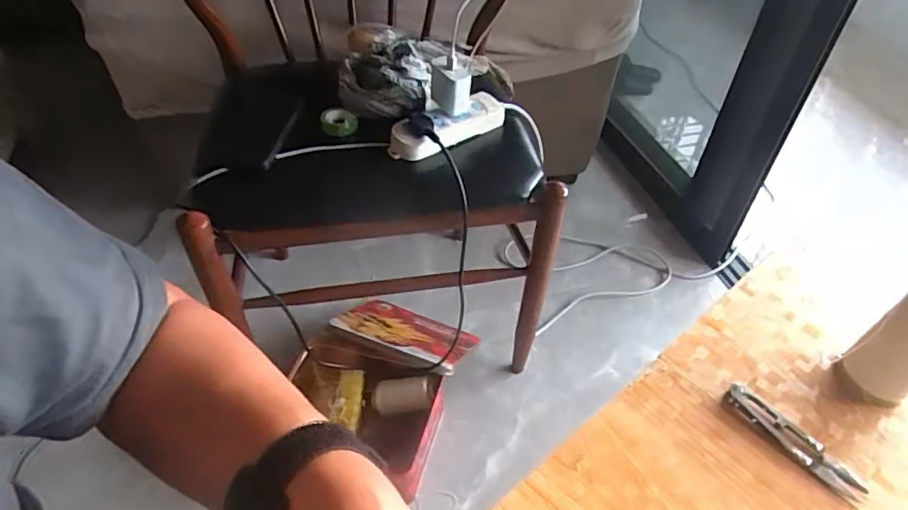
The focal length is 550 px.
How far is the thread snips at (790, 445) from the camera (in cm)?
39.4
